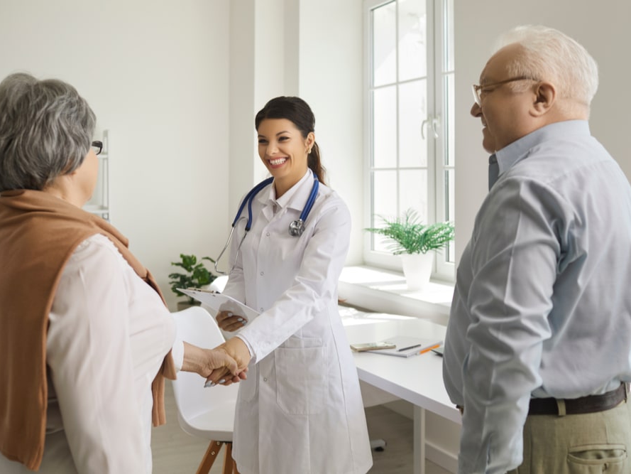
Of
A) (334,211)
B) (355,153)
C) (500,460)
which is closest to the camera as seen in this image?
(500,460)

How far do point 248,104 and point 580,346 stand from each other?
12.6 ft

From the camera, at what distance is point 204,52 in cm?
505

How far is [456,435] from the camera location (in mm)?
3190

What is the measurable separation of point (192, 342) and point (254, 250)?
0.75 m

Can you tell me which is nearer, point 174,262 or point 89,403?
point 89,403

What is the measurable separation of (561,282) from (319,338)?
991 millimetres

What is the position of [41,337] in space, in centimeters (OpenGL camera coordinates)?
(-45, -17, -111)

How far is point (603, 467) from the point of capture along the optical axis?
3.94 feet

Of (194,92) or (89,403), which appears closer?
(89,403)

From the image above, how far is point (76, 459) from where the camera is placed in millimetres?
1159

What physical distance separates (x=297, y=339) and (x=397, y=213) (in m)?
2.38

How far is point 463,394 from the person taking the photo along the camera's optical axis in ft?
4.14

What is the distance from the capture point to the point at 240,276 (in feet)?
7.69

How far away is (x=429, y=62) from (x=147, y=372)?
305 cm

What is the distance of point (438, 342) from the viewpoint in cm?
268

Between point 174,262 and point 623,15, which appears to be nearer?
point 623,15

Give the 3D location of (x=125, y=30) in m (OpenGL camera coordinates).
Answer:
(-1.36, 1.47, -4.80)

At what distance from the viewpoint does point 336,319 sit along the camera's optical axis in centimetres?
211

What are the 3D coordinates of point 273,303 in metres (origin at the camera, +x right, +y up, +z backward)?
(-0.13, -0.21, -2.11)

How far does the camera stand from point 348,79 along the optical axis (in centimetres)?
455

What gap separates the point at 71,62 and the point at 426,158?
2.54m

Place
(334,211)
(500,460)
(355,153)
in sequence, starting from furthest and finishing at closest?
(355,153), (334,211), (500,460)
